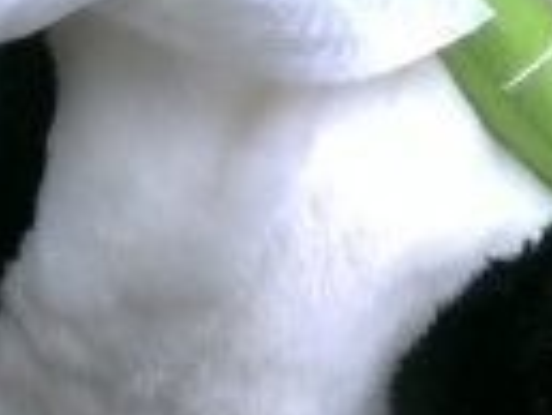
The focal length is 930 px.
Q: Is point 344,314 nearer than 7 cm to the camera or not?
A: no
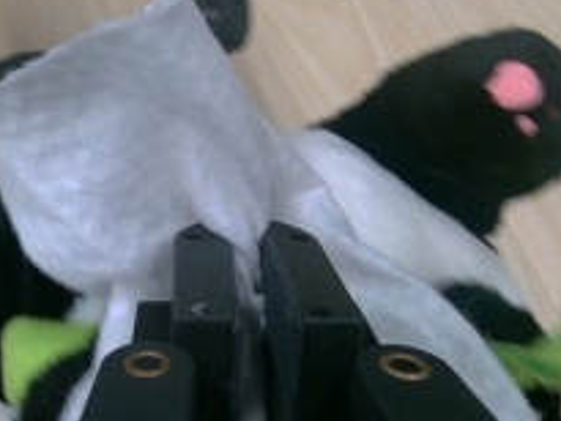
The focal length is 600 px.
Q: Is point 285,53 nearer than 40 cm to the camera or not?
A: yes
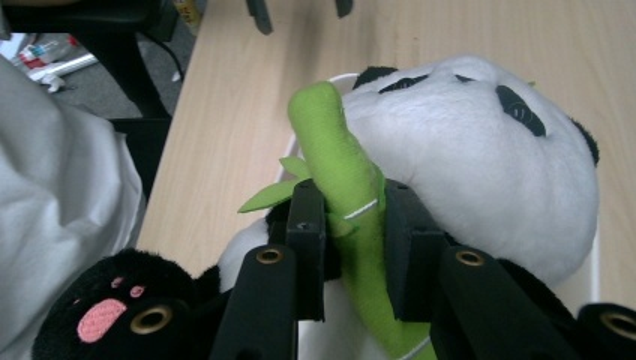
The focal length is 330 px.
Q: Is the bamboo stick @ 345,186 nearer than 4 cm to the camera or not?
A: no
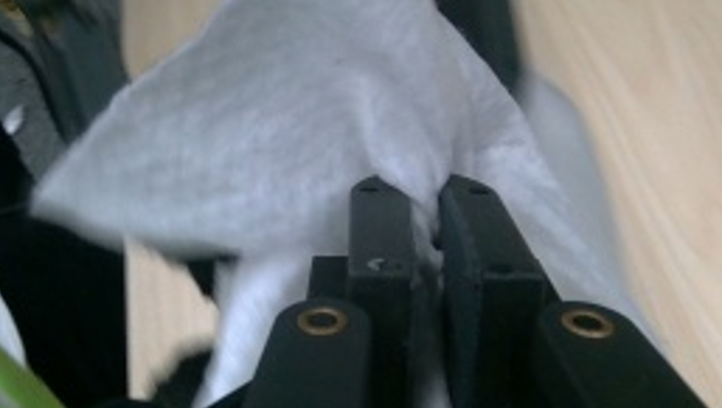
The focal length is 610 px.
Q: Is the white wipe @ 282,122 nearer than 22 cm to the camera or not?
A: yes
